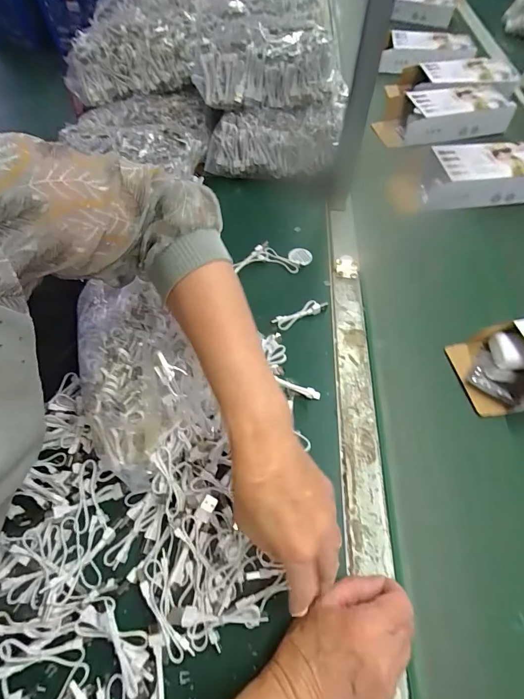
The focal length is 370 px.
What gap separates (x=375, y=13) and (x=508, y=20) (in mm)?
908

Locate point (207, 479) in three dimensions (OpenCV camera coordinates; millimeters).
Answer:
(-50, 120, 352)

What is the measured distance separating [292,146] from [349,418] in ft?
1.467

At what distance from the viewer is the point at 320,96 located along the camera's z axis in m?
0.578

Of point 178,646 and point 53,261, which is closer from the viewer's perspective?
point 53,261

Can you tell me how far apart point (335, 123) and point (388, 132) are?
0.234 m

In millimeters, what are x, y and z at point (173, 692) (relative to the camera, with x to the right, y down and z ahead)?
(-70, 269, 309)

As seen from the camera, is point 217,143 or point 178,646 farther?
point 217,143

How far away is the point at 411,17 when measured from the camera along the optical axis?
38.98 inches

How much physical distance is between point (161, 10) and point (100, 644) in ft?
3.036

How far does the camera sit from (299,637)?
297 millimetres

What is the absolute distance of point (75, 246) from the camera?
0.239 meters

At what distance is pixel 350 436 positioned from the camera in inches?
16.42

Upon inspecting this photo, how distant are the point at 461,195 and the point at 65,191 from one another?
1.976 feet

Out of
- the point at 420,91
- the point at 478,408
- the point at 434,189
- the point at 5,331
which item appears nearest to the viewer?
the point at 5,331

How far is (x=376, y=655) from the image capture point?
0.897 feet

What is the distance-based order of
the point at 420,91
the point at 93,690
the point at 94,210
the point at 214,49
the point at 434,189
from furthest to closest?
1. the point at 420,91
2. the point at 434,189
3. the point at 214,49
4. the point at 93,690
5. the point at 94,210

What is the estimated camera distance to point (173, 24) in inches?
23.31

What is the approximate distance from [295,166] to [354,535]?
1.806 ft

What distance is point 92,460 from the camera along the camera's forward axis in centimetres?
37.7

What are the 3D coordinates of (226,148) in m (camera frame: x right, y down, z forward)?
(-0.059, -0.334, 0.599)

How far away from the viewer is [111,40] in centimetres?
57.6

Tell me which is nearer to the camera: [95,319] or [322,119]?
[95,319]
